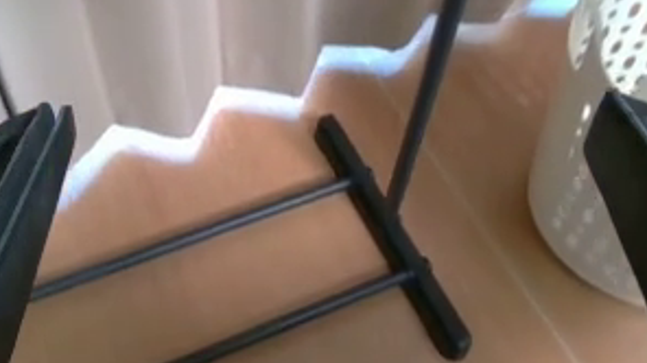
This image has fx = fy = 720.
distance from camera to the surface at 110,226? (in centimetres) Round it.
102
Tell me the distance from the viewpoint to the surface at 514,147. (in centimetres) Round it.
116
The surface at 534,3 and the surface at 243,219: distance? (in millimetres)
700
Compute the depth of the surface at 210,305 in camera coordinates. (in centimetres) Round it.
96
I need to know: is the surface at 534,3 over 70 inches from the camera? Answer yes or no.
no
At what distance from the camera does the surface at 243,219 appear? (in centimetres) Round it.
102
